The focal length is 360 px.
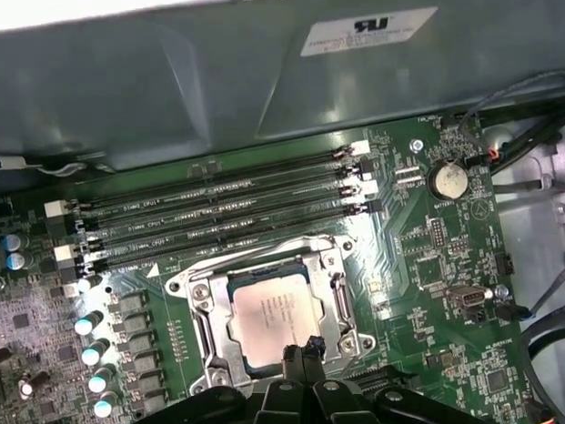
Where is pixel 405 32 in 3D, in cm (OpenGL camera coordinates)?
(3.1, 4.5, -9.1)

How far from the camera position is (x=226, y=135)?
0.162 m

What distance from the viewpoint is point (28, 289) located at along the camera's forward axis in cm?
17.6

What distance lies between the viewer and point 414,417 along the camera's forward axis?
0.286 ft

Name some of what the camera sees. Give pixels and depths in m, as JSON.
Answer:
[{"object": "cpu", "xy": [274, 316], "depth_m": 0.187}]

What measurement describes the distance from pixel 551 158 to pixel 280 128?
193mm

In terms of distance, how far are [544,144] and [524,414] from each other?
0.173 meters

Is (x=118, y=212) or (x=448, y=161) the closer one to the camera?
(x=118, y=212)

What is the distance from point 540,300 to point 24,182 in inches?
10.23

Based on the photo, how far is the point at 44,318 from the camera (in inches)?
6.97

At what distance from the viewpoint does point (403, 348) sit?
0.206 m

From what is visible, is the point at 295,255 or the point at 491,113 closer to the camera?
the point at 295,255

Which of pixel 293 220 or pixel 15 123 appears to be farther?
pixel 293 220

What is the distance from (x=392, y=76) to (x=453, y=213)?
4.51 inches

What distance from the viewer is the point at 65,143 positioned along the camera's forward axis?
5.14 inches

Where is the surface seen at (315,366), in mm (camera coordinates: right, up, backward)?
(12, -56, -129)

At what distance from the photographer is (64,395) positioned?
178 mm

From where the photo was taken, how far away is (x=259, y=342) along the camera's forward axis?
0.186 metres
